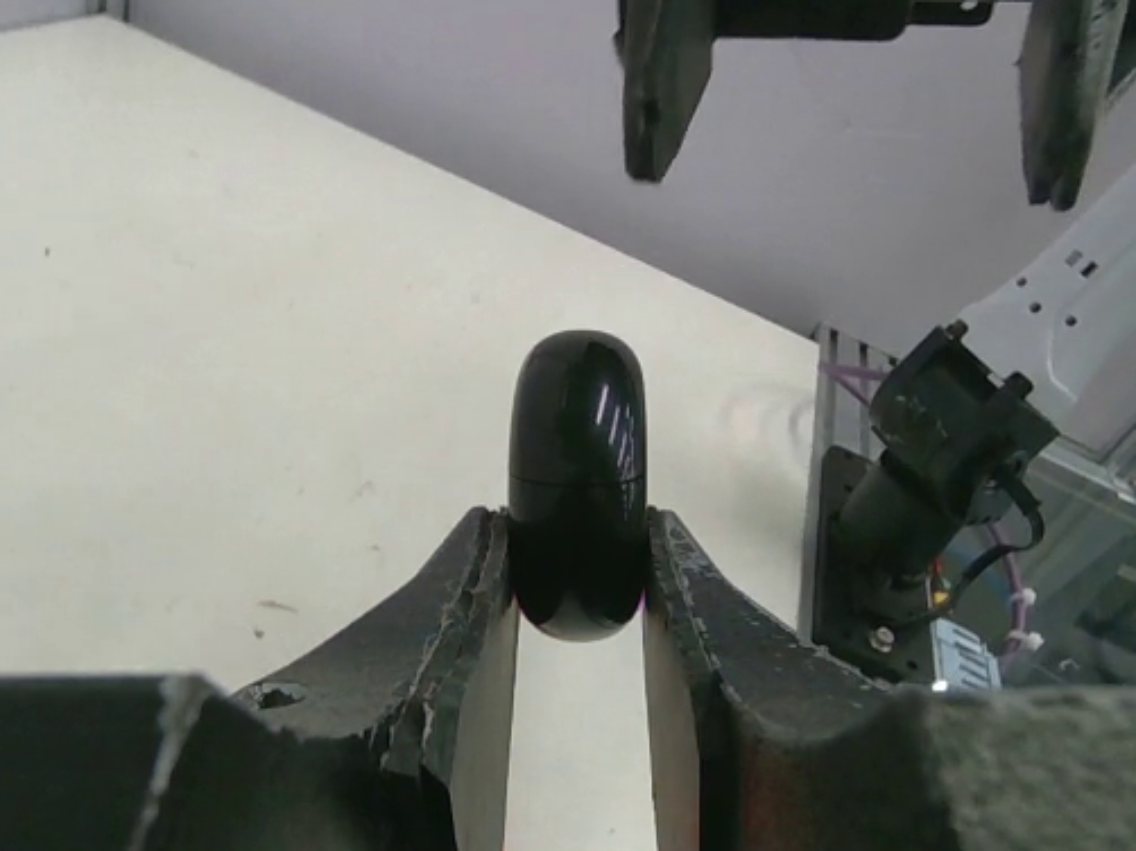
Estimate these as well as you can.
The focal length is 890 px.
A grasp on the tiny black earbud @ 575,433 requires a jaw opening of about 1.9 centimetres.
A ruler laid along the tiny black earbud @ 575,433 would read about 4.7 centimetres.
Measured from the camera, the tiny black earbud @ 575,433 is 12.6 centimetres away.
